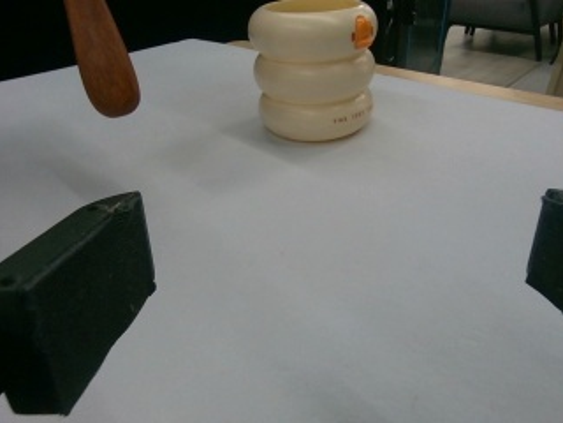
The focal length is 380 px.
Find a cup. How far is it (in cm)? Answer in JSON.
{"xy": [312, 36], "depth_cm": 27.2}
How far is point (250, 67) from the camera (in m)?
0.52
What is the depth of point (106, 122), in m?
0.38
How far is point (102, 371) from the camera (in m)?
0.16
